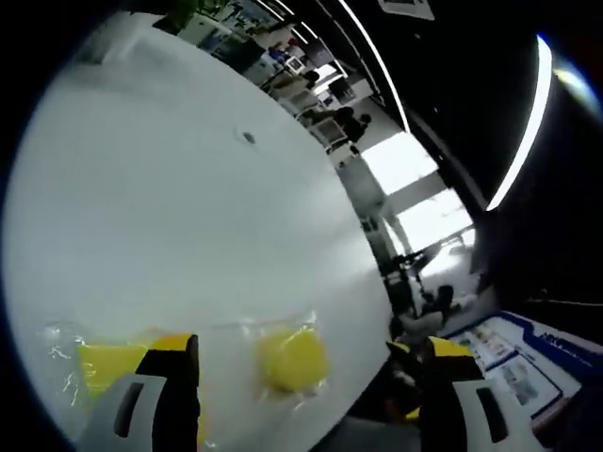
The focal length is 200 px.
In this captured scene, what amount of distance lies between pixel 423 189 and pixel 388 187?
95.9cm

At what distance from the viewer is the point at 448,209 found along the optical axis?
407.2 cm

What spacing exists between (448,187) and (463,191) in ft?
1.408

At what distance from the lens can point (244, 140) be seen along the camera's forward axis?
38.4 cm

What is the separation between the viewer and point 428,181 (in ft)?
14.424

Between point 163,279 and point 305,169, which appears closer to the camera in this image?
point 163,279

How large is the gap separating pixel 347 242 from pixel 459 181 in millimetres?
4693

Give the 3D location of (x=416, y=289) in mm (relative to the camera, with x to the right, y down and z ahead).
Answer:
(605, 252, 1024)

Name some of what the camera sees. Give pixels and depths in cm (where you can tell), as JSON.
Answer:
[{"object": "block", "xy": [108, 363]}, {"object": "dome", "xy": [292, 358], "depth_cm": 18.7}]

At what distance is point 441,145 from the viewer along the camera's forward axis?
11.273 ft

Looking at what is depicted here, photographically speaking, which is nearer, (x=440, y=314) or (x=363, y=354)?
(x=363, y=354)

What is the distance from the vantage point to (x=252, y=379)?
175 millimetres

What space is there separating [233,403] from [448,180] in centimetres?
569.7

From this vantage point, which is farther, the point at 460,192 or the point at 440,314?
the point at 460,192

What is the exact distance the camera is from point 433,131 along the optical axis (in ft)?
11.517

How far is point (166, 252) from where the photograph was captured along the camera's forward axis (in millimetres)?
161

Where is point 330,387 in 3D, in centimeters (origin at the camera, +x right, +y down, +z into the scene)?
(3.0, 22.9, 26.5)

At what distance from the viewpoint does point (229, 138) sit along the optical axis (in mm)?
338
